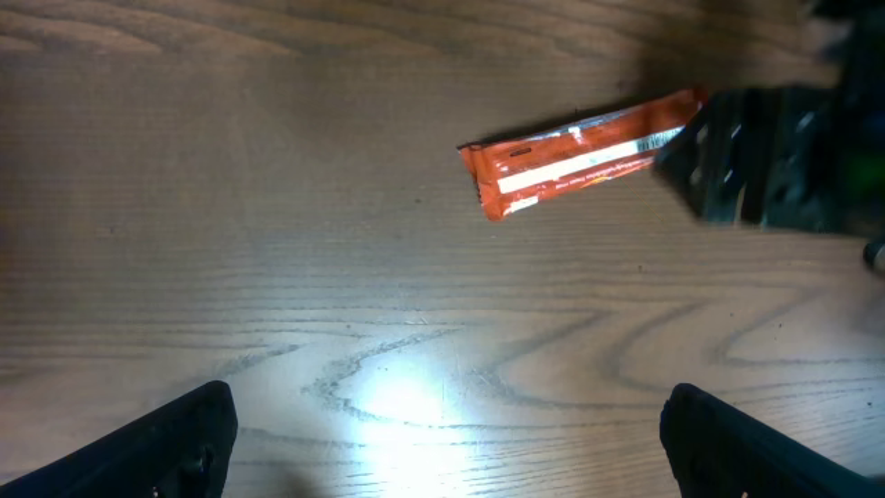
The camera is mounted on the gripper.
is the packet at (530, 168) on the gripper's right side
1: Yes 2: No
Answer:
1: Yes
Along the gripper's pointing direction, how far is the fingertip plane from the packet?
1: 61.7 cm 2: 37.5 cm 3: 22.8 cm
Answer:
3: 22.8 cm
